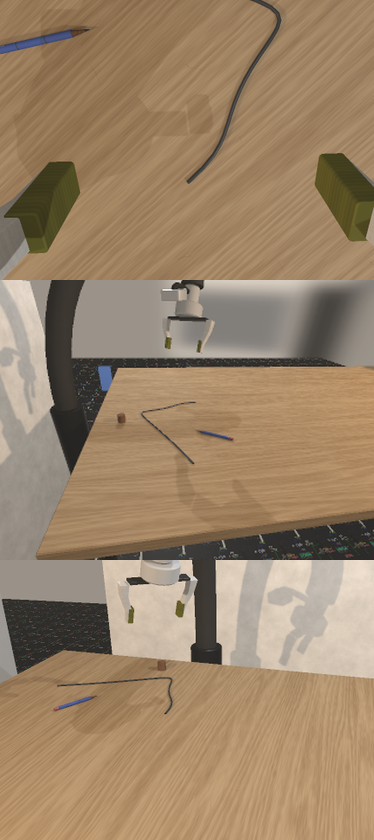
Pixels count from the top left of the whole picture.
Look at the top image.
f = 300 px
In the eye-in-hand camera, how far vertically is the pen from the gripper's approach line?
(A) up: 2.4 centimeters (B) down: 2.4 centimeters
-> A
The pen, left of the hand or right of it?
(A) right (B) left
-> B
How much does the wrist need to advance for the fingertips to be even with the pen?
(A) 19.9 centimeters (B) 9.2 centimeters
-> A
